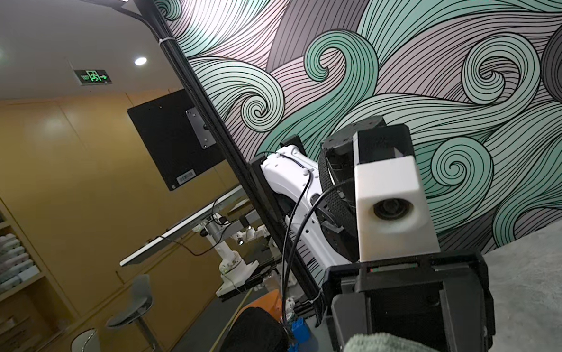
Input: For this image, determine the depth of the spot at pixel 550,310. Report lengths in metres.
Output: 0.438 metres.
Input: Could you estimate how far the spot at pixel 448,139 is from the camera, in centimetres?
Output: 69.1 centimetres.
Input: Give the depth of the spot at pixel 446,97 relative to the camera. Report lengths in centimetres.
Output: 66.8 centimetres.
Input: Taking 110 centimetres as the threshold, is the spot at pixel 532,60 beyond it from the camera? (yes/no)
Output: No.
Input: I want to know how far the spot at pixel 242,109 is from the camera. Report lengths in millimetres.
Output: 839 millimetres.
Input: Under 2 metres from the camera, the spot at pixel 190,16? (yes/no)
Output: Yes.
